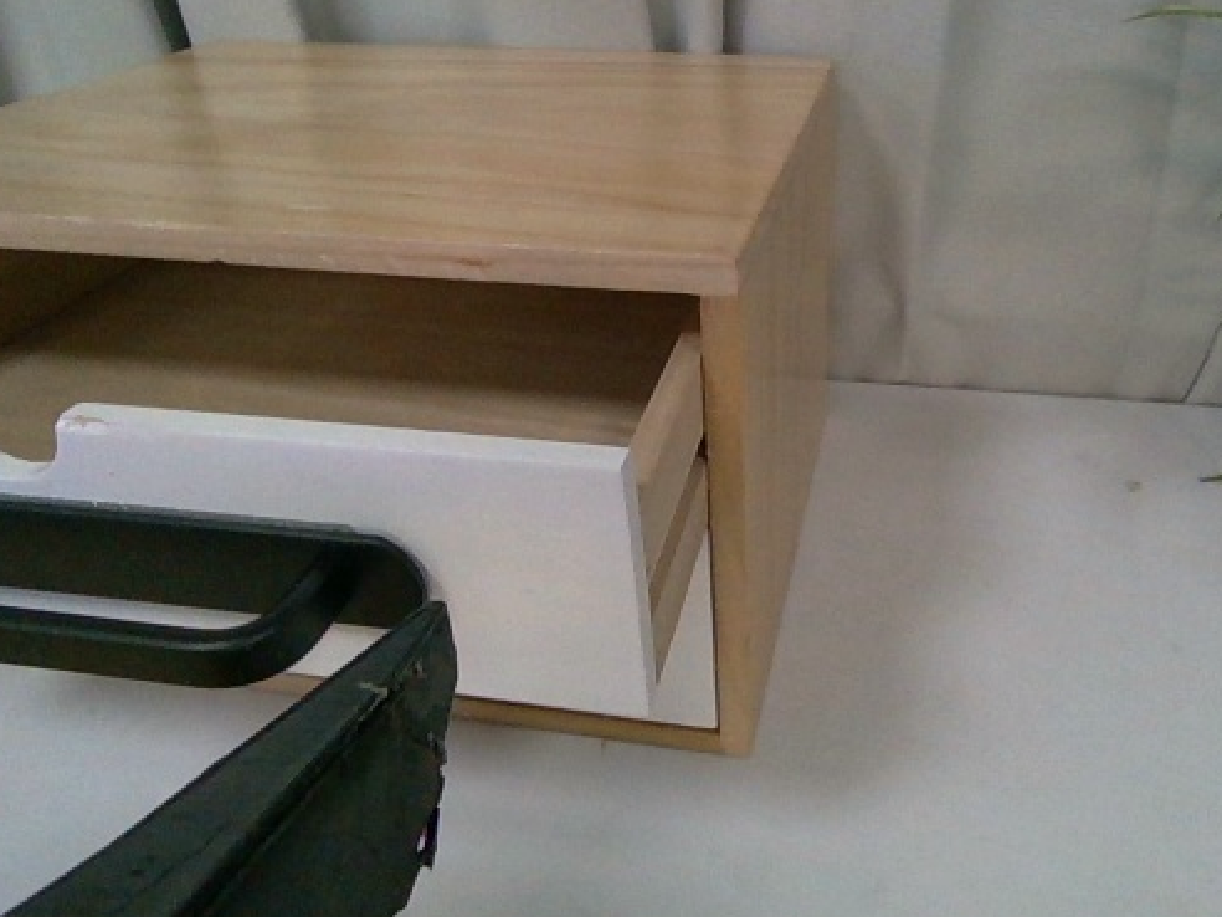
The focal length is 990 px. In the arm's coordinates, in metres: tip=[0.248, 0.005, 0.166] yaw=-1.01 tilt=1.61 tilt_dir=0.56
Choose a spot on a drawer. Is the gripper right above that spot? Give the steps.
Drawer: at (443, 443)
Spot straight below the gripper: below the image
Offset right in the image ~ -0.079 m
Offset up in the image ~ 0.110 m
Image right, in the arm's axes = (cos(yaw), sin(yaw)) = (cos(-1.01), sin(-1.01)) = (0.532, -0.847)
Image up, in the arm's axes = (-sin(yaw), cos(yaw)) = (0.847, 0.532)
Move = offset right * image right + offset up * image up = -0.079 * (0.532, -0.847) + 0.110 * (0.847, 0.532) = (0.051, 0.125) m
New position = tip + move = (0.248, 0.005) + (0.051, 0.125) = (0.299, 0.130) m
Length of the move = sqrt(0.051**2 + 0.125**2) = 0.135 m
Lined up (within 0.02 m)? 0.135 >= 0.02, so no
